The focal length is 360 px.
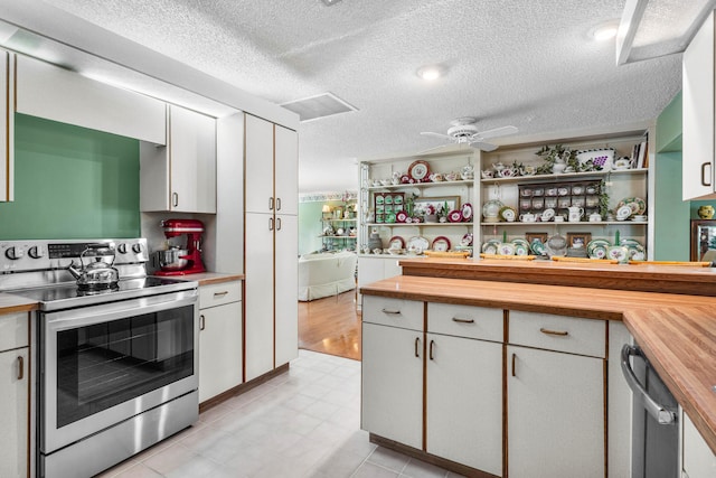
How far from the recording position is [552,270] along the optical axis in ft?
6.59

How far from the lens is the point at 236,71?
8.46 ft

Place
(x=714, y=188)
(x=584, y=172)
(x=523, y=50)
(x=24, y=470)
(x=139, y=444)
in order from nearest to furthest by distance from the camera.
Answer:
1. (x=714, y=188)
2. (x=24, y=470)
3. (x=139, y=444)
4. (x=523, y=50)
5. (x=584, y=172)

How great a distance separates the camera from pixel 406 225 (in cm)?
530

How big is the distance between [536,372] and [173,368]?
1.95 meters

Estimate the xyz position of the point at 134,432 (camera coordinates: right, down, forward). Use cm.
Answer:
(-117, 102, 188)

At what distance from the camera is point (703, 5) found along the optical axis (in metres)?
1.12

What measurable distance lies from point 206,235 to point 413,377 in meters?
1.91

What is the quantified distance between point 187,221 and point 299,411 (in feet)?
5.14

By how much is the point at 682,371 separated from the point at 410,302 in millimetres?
1100

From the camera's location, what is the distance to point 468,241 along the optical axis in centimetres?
488

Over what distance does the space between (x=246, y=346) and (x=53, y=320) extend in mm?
1289

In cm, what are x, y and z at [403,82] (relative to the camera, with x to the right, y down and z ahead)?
(35, -122, 278)

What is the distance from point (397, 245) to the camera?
5391 mm

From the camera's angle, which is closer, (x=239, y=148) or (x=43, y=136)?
(x=43, y=136)

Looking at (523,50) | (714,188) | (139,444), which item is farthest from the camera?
(523,50)

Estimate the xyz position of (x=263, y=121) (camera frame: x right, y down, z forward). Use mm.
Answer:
(-733, -911, 2771)

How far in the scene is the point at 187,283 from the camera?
2176mm

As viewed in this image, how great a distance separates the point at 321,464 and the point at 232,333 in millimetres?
1121

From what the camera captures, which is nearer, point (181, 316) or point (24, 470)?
point (24, 470)

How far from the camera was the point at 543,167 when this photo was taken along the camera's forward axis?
14.1ft

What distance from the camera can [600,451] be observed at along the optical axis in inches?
55.6

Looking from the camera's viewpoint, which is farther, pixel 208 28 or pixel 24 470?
pixel 208 28
